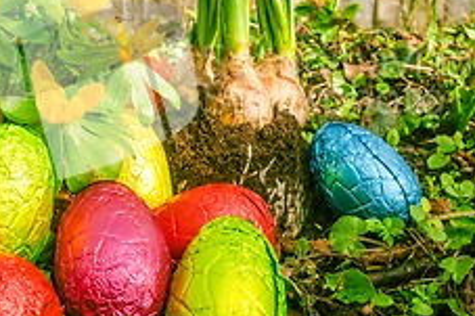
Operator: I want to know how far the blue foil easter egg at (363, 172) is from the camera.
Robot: 345 millimetres
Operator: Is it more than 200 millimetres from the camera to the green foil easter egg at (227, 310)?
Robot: yes
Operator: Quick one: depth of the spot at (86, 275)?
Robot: 274 millimetres
